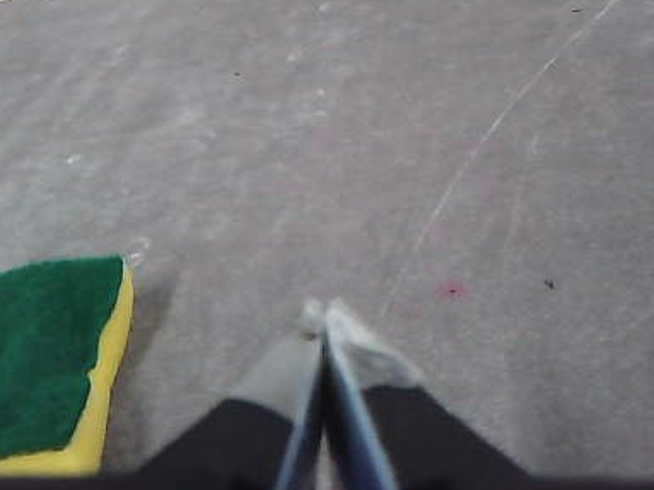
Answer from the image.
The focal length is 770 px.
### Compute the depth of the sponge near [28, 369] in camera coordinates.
28.3 cm

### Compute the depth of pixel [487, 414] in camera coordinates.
26.0 cm

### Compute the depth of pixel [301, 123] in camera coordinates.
43.9 cm

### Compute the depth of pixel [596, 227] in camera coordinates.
31.6 cm

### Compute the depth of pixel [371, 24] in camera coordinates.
52.6 cm

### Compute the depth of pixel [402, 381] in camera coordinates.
10.3 cm

